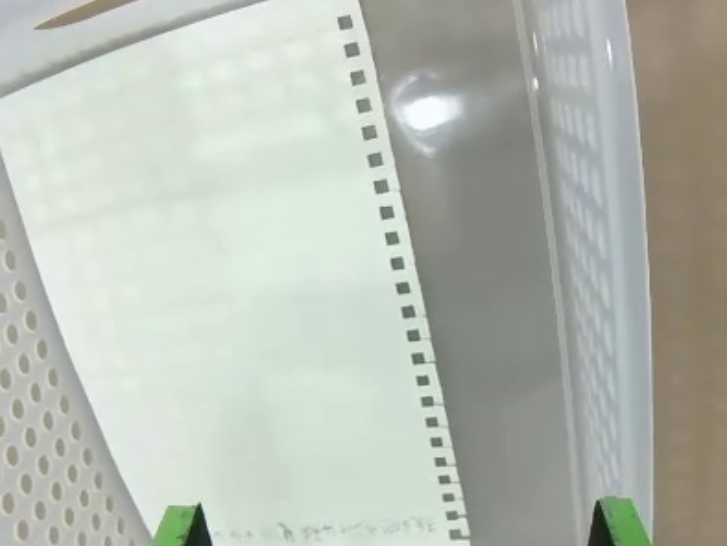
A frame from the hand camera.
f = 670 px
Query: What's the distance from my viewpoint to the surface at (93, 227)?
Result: 225 mm
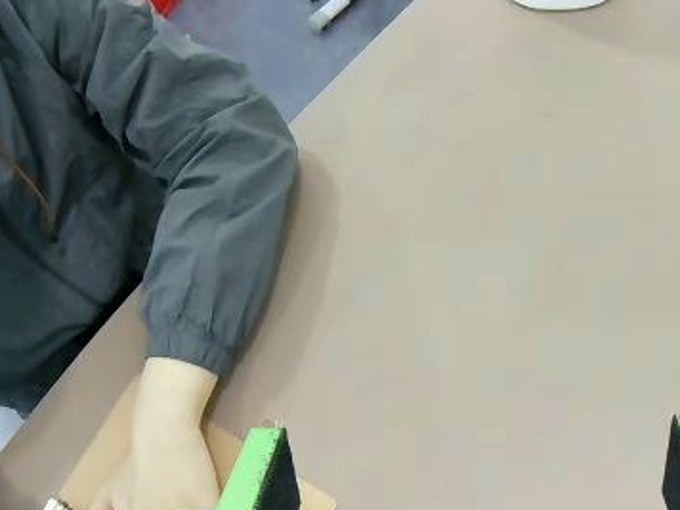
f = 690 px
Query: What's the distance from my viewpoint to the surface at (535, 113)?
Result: 589 mm
